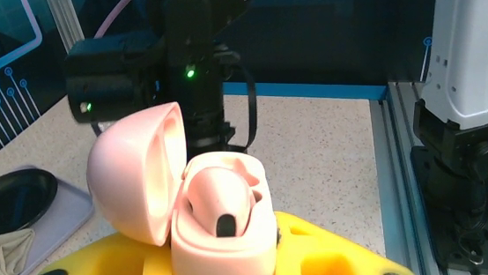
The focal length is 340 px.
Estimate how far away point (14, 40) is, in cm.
71.5
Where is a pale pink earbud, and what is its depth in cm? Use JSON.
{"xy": [220, 195], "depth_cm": 6.0}
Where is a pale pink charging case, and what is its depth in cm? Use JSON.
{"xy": [140, 177], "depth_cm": 5.8}
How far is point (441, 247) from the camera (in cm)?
38.1
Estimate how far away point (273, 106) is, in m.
0.684
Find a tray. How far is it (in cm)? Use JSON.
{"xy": [71, 208], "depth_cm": 51.8}
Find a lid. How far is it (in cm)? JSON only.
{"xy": [137, 158], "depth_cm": 5.9}
